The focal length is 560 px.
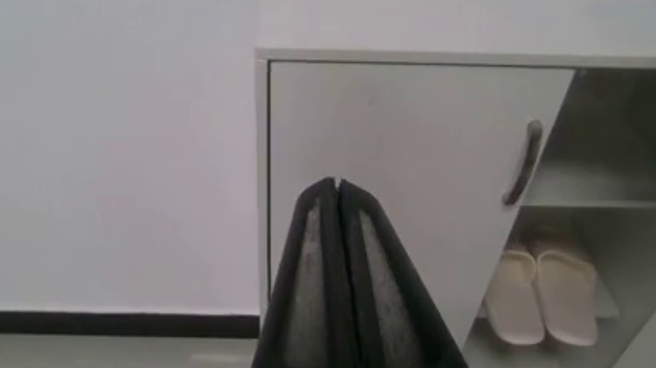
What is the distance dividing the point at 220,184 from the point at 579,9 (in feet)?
1.754

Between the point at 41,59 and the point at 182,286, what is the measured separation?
0.459 m

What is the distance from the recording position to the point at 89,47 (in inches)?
27.50

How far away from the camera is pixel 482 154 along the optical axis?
1.626 ft

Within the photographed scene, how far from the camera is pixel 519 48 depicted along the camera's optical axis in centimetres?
43.8

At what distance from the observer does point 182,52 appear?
71.1cm

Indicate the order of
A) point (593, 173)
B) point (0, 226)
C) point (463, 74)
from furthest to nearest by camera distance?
point (0, 226)
point (593, 173)
point (463, 74)

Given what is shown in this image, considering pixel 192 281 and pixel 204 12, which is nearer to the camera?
pixel 204 12

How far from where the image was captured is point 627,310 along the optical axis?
762 millimetres

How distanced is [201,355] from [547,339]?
624mm

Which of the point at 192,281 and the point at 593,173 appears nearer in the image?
the point at 593,173

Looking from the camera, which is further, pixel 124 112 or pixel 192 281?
pixel 192 281

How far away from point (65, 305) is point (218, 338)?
291 millimetres

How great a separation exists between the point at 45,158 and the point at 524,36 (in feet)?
2.177

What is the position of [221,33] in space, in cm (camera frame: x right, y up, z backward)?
(-13.3, 18.4, -70.0)

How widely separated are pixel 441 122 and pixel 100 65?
467 mm

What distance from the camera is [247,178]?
84.3 cm

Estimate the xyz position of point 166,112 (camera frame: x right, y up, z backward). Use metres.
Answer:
(-0.221, 0.097, -0.762)

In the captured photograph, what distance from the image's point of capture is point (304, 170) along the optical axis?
0.485 meters

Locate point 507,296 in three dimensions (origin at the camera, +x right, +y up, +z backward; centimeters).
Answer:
(24.1, -15.4, -77.2)

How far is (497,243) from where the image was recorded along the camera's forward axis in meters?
0.569

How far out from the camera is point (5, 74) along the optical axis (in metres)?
0.713

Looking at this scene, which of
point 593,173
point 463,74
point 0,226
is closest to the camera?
point 463,74
